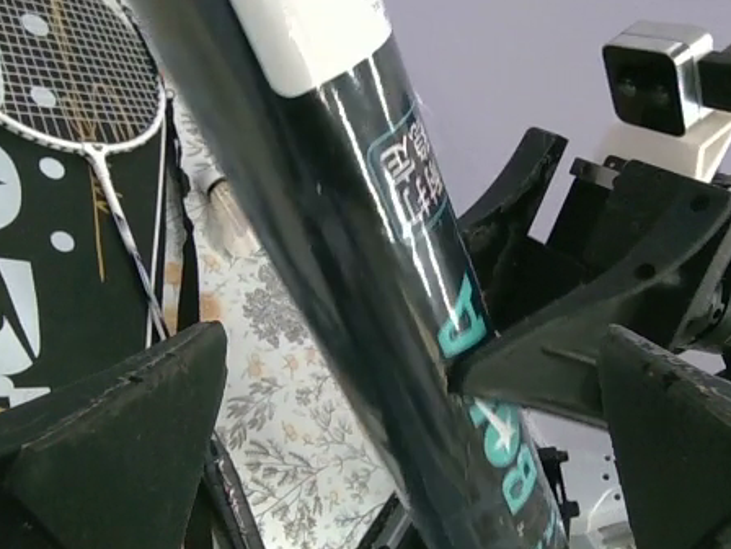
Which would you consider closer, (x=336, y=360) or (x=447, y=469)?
(x=336, y=360)

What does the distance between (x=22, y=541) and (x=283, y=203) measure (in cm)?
12.1

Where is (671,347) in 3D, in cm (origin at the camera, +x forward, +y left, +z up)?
(23.8, -11.9, -2.8)

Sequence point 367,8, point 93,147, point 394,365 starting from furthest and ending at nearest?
point 93,147 → point 394,365 → point 367,8

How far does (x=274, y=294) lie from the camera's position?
62.8 centimetres

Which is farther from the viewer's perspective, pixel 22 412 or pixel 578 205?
pixel 578 205

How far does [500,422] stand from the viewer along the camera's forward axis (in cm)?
24.5

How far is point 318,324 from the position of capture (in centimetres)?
21.3

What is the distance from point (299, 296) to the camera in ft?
0.687

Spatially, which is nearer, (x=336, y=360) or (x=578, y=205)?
(x=336, y=360)

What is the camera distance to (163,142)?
577 millimetres

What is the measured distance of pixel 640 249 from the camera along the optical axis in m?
0.232

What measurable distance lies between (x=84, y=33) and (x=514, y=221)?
0.457m

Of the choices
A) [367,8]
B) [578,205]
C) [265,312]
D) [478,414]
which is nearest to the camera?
[367,8]

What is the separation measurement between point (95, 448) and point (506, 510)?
209mm

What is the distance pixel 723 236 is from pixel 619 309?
1.87 inches

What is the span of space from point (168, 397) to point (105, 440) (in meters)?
0.023

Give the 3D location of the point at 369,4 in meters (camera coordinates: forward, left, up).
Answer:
(0.169, -0.001, 0.072)

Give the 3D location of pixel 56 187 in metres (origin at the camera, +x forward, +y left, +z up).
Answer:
(0.484, 0.227, 0.065)

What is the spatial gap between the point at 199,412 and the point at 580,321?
146 mm

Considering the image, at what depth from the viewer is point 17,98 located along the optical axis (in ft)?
1.609

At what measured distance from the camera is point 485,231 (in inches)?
11.45

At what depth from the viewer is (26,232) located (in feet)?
1.475
